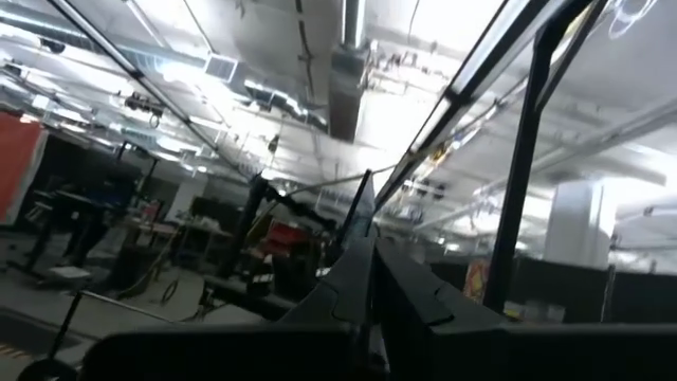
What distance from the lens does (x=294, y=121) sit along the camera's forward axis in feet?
15.130

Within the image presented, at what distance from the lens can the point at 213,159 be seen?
5491 mm

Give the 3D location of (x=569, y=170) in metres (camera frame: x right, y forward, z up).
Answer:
(2.532, 3.774, 0.252)

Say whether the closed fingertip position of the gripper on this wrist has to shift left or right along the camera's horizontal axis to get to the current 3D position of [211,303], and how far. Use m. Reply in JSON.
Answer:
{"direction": "left", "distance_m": 0.466}

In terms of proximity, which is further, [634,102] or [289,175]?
[289,175]

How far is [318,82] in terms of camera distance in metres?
3.756

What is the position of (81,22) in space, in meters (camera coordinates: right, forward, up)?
(-2.161, 2.820, 1.421)

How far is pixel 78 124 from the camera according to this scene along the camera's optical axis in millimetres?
5217

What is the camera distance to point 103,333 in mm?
2769

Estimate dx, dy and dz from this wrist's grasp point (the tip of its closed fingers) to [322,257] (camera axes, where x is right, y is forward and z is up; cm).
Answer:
(-4.7, 54.6, -10.3)

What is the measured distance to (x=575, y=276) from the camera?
2836mm

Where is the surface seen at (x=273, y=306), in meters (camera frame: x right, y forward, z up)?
(-0.217, 1.089, -0.359)

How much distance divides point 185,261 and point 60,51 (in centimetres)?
319.7

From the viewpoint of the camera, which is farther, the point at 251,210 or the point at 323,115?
the point at 323,115

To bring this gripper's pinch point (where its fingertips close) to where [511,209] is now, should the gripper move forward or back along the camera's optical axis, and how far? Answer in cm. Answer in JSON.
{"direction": "forward", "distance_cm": 65.6}

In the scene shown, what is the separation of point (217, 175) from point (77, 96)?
92.49 inches

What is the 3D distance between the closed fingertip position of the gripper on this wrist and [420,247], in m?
5.434

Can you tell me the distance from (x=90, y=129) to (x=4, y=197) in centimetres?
140.8

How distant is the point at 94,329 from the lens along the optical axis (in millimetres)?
2802

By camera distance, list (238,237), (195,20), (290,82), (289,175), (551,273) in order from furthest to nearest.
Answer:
(289,175)
(290,82)
(195,20)
(551,273)
(238,237)

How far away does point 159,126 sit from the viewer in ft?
17.502

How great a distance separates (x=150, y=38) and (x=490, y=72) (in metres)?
3.569

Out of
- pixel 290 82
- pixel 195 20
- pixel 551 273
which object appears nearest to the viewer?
pixel 551 273

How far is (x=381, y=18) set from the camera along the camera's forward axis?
2.658 metres

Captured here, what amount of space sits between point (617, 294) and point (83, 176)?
5.204 m

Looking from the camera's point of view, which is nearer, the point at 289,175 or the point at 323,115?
the point at 323,115

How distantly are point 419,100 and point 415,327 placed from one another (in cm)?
364.0
